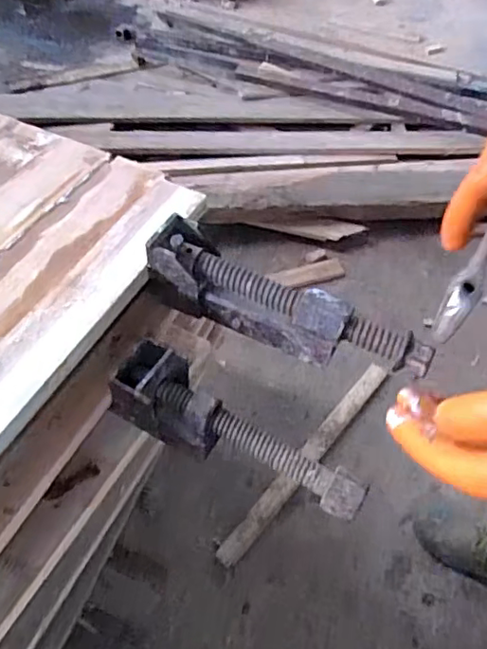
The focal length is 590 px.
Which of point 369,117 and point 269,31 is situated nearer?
point 369,117

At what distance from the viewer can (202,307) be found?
1.601 feet

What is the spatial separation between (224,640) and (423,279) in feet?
2.812

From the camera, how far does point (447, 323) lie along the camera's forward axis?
1.269ft

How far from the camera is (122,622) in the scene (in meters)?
0.879

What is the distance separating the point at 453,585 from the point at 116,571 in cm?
52.3

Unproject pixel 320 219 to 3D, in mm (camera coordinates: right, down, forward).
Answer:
(179, -246, 1350)

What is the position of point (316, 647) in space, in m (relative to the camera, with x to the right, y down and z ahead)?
(0.108, 0.473, 0.898)

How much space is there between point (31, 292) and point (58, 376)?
77 mm

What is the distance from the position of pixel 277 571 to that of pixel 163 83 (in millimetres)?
1397

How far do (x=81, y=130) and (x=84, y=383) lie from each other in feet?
4.084

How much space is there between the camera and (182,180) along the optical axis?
4.610 ft

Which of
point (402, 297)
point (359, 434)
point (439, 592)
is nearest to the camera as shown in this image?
point (439, 592)

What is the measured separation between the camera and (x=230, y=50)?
1.846 metres

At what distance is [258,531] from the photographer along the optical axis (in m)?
0.983

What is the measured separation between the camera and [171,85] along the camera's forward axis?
1729 mm

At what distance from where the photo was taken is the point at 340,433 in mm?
1089

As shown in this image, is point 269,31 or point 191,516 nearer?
point 191,516

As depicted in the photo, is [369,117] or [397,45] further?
[397,45]

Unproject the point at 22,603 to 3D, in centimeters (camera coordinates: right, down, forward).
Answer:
(-16.4, 20.6, 44.9)

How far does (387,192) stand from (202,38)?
3.112 ft

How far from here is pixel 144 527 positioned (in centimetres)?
95.1

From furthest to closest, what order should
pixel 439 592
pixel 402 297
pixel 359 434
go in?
1. pixel 402 297
2. pixel 359 434
3. pixel 439 592
